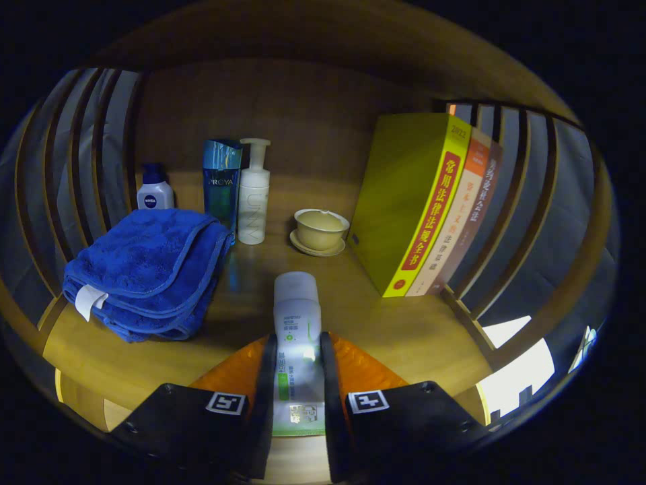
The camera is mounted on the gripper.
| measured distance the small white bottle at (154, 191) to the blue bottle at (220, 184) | 130 mm |
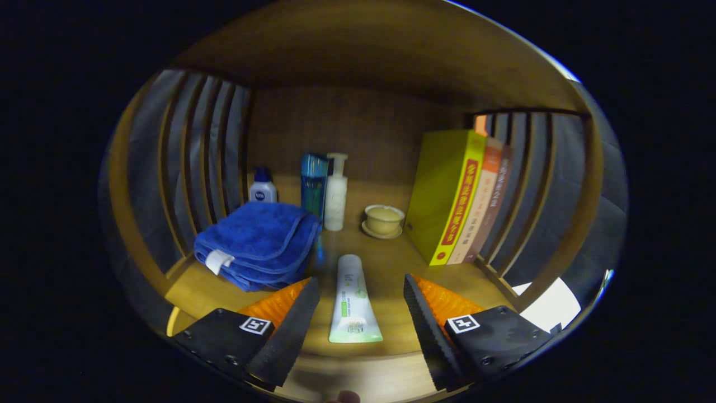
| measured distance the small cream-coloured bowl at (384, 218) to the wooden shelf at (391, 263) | 108 mm |
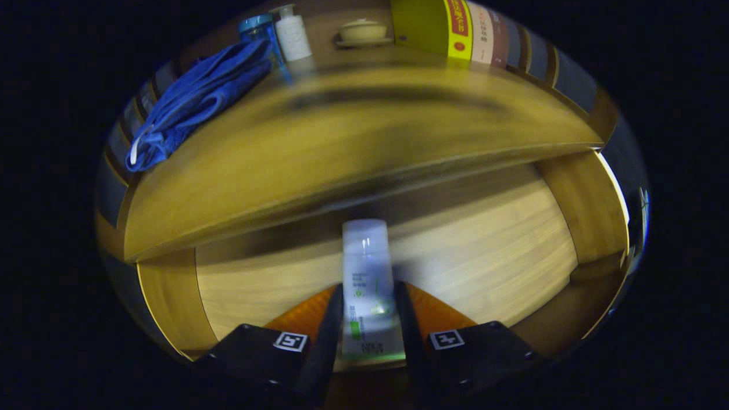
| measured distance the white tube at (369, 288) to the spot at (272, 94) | 173 mm |
